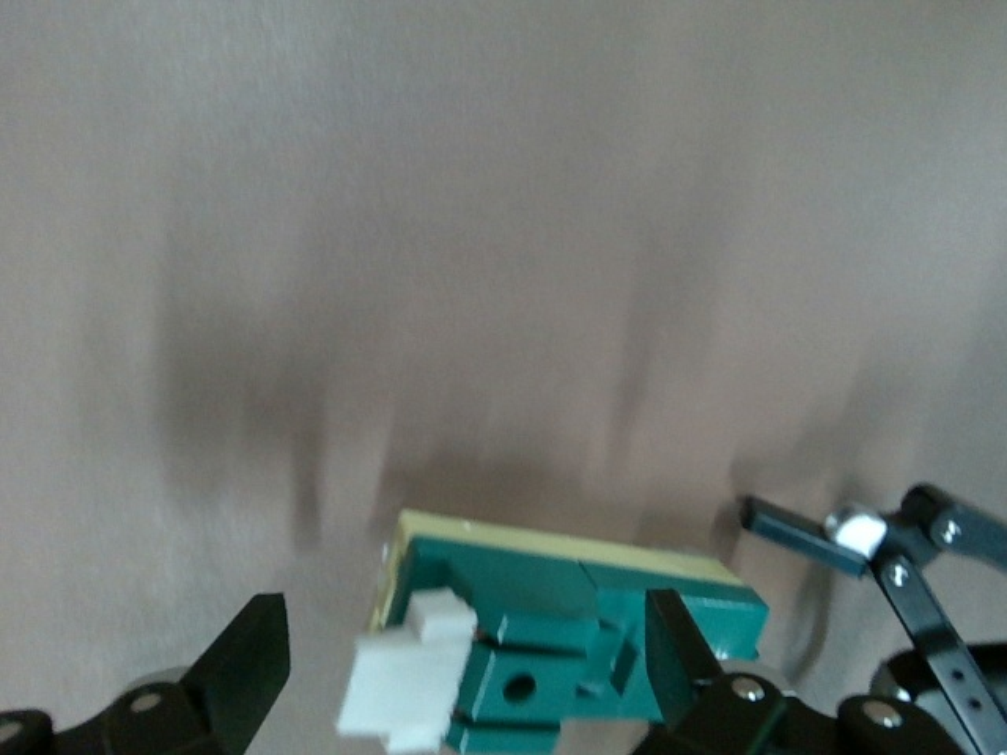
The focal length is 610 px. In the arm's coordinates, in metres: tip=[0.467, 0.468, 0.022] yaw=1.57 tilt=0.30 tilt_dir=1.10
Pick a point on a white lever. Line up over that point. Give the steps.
White lever: at (413, 681)
Spot straight below the gripper: (467, 601)
Gap right in the image ≈ -0.017 m
Gap up in the image ≈ -0.006 m
Image right, in the arm's axes = (cos(yaw), sin(yaw)) = (cos(1.57), sin(1.57)) = (0.001, 1.000)
Image up, in the arm's axes = (-sin(yaw), cos(yaw)) = (-1.000, 0.001)
Move = gap right × image right + gap up × image up = -0.017 × (0.001, 1.000) + (-0.006) × (-1.000, 0.001) = (0.006, -0.017) m
New position = tip + move = (0.467, 0.468) + (0.006, -0.017) = (0.473, 0.451) m
Distance to move = √(0.006² + (-0.017)²) = 0.018 m
Lined up already (within 0.02 m)? 0.018 < 0.02, so yes
